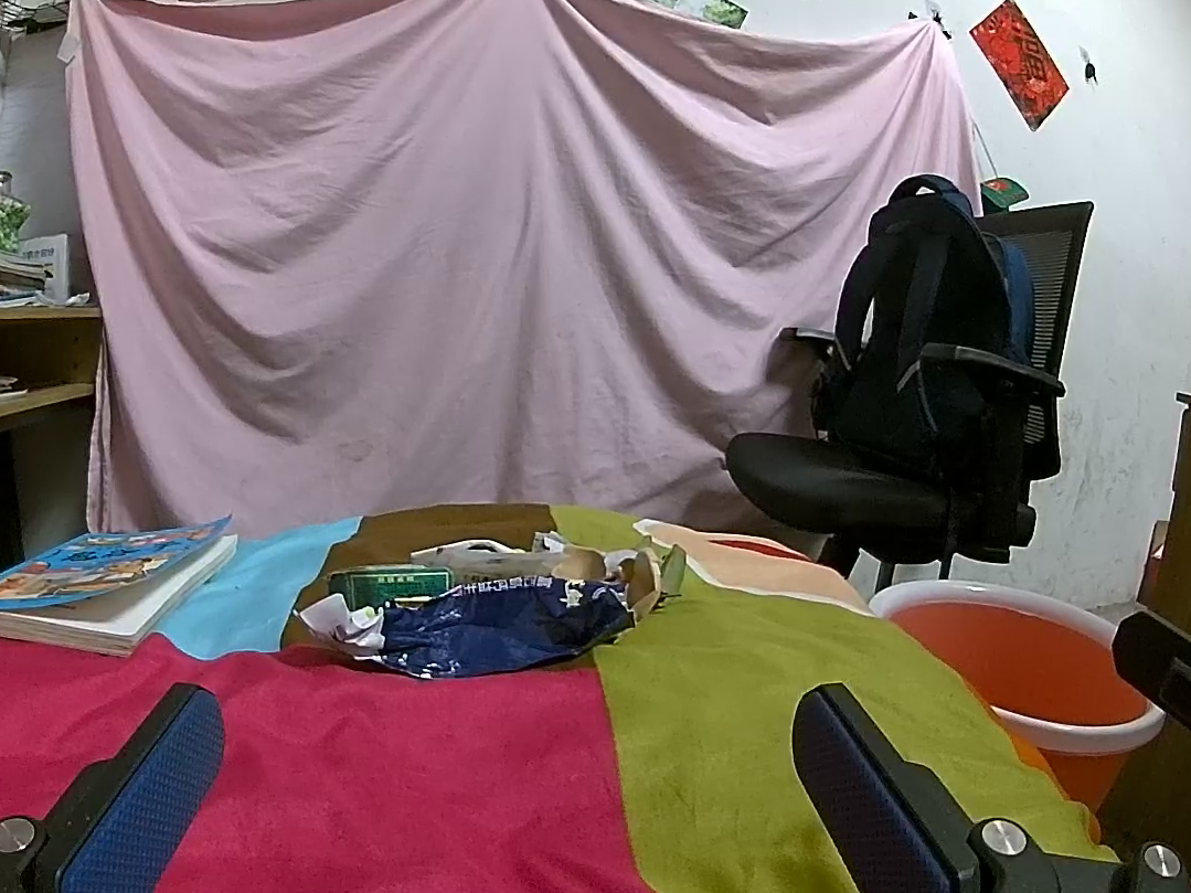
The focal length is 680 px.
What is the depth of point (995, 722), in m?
0.261
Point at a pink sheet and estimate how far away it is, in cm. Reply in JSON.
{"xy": [499, 250], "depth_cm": 114.5}
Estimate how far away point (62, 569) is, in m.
0.376
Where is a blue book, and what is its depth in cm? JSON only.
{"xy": [91, 586], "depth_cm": 33.6}
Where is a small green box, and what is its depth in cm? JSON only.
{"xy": [389, 586], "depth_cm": 30.1}
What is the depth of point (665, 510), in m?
1.269
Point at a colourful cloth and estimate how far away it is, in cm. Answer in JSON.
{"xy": [389, 835], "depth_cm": 18.1}
